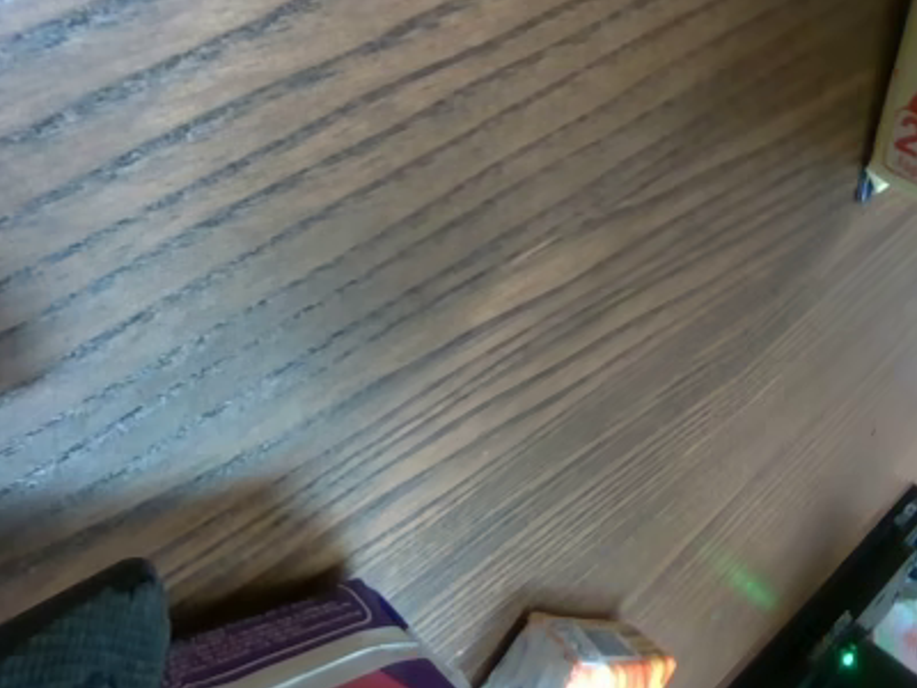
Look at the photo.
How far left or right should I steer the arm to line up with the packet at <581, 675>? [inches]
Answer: Should be 0.6 in right.
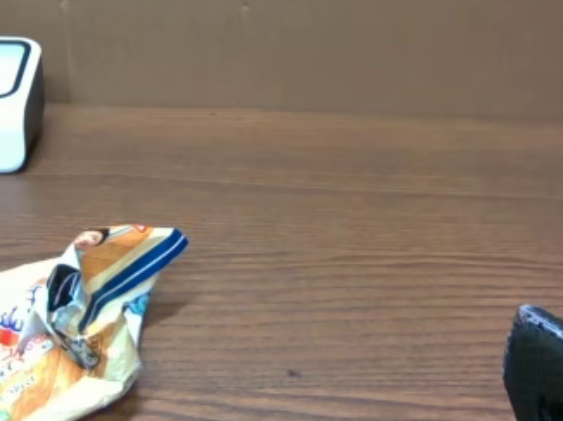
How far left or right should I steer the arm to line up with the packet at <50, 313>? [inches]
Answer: Should be 3.5 in left.
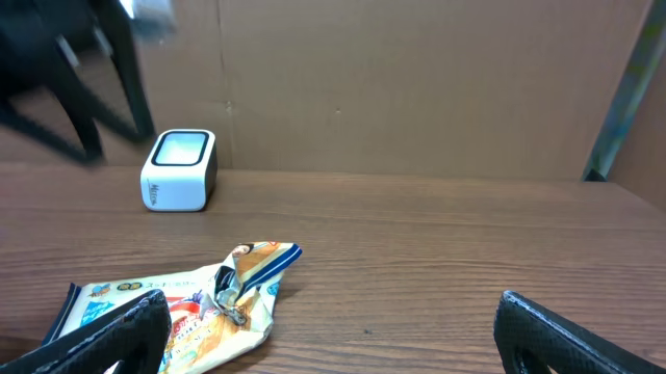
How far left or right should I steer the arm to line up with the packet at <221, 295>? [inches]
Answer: Should be 3.6 in left.
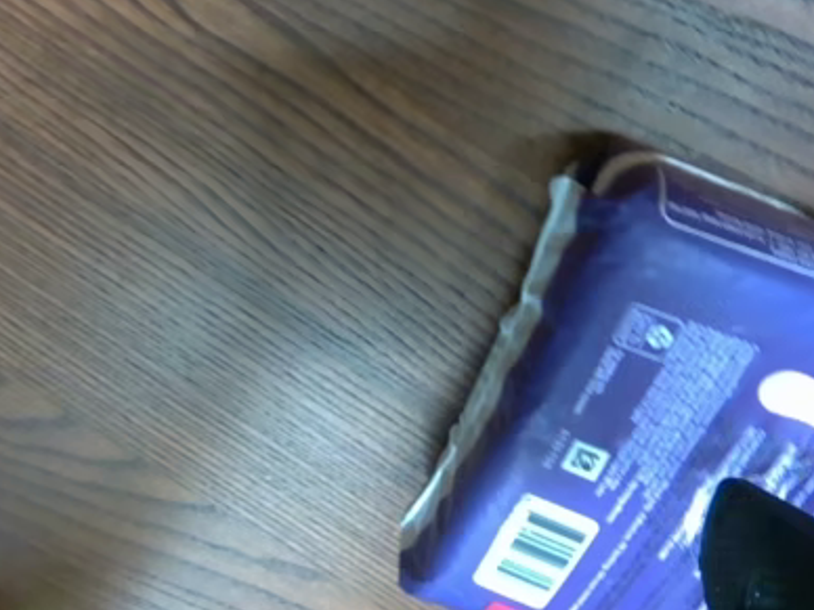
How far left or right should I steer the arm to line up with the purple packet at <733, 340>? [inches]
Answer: Should be 3.2 in right.
